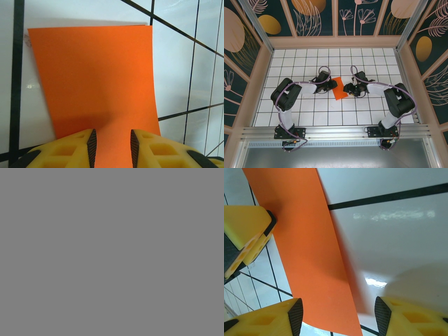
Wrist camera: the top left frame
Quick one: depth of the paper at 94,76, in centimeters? About 9.3 cm.
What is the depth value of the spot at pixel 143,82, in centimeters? About 12.6 cm.
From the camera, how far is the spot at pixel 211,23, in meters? About 0.222 m.
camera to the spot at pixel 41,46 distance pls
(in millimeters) About 71 mm.
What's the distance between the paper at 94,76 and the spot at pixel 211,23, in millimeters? About 235 mm.
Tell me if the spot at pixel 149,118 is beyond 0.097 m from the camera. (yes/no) Yes.
